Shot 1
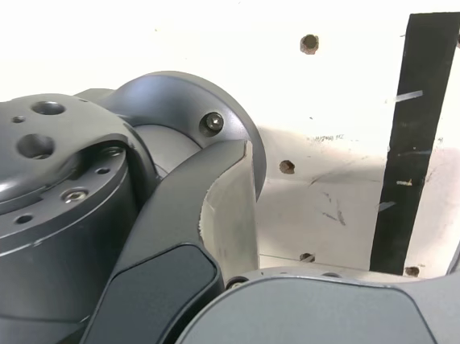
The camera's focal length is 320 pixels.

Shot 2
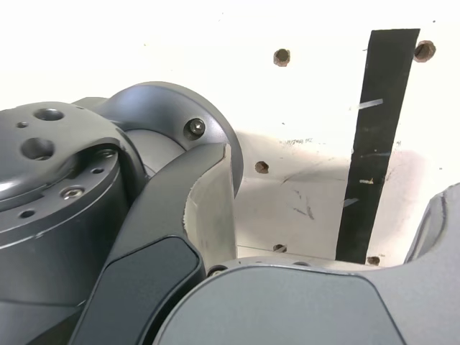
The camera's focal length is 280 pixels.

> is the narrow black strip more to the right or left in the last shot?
Right.
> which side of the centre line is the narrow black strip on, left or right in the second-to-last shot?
Right.
